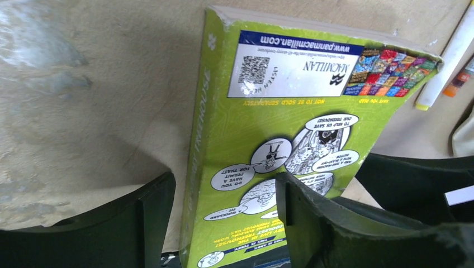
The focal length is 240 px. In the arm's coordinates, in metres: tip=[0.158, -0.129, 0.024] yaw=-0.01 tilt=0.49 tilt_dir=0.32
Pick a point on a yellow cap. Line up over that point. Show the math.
Yellow cap: at (422, 107)
Spot straight below the gripper: (228, 176)
Gap right in the image ≈ 0.208 m
Gap up in the image ≈ -0.009 m, ignoring height (the point only appears above the landing spot because of the viewpoint)
Image right, in the arm's axes = (cos(yaw), sin(yaw)) = (cos(-0.01), sin(-0.01)) = (1.000, -0.010)
Image up, in the arm's axes = (-sin(yaw), cos(yaw)) = (0.010, 1.000)
Move = gap right * image right + gap up * image up = 0.208 * (1.000, -0.010) + (-0.009) * (0.010, 1.000) = (0.208, -0.011) m
Target = tip + move = (0.158, -0.129) + (0.208, -0.011) = (0.366, -0.140) m
Distance to move = sqrt(0.208^2 + (-0.011)^2) = 0.208 m
Lined up already (within 0.02 m)? 0.208 >= 0.02, so no
